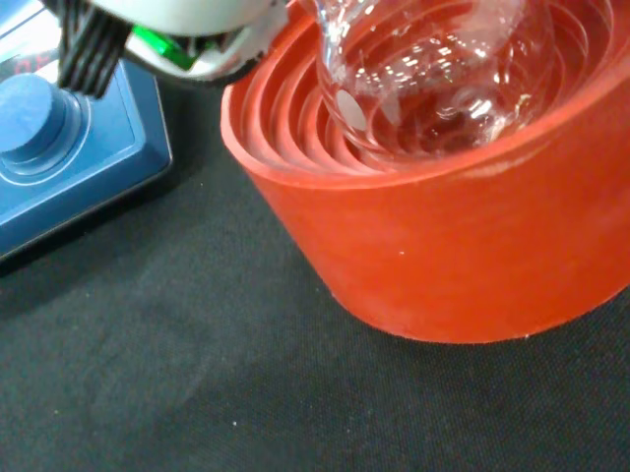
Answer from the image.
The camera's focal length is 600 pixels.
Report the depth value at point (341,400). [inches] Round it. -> 5 in
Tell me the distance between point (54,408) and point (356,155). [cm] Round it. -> 11 cm
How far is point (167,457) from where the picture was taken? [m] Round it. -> 0.14 m
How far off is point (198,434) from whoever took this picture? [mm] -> 142 mm
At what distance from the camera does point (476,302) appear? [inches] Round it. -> 5 in
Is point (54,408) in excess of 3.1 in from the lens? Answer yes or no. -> yes
